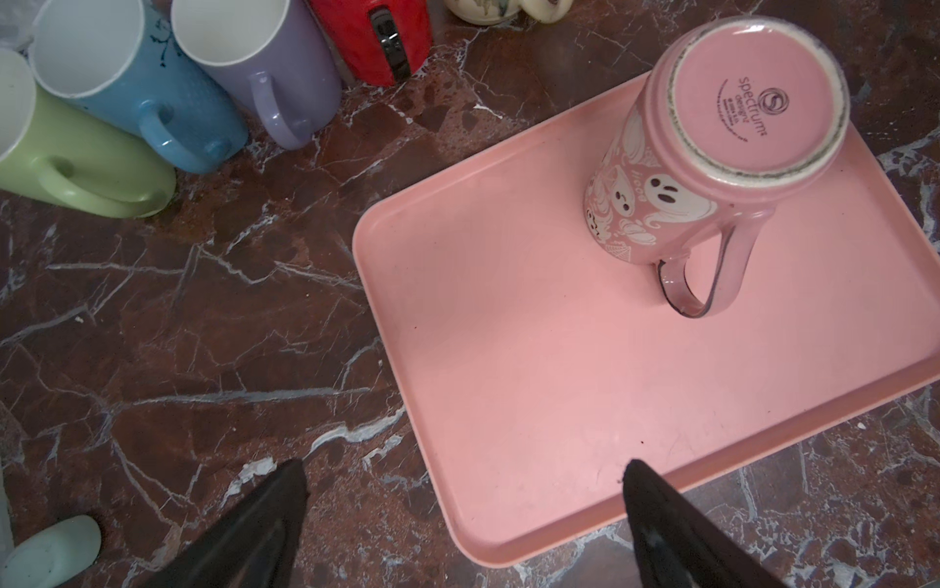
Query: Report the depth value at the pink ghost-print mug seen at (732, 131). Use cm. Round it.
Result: 15 cm
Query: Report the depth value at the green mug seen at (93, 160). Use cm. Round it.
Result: 23 cm
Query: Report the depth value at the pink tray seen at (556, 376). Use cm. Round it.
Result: 25 cm
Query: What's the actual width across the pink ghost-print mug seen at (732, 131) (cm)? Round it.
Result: 8 cm
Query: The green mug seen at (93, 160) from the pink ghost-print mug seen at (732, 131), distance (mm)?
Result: 392 mm
